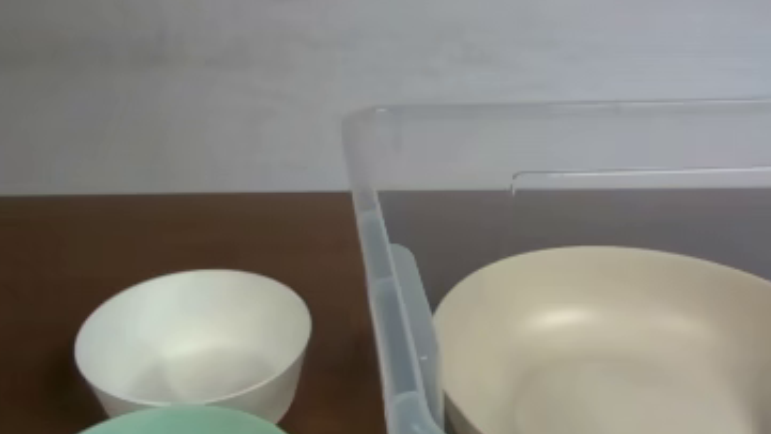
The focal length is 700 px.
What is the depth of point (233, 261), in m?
0.520
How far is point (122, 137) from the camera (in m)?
0.613
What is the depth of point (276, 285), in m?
0.388
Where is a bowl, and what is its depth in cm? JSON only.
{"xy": [197, 338], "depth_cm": 40.4}
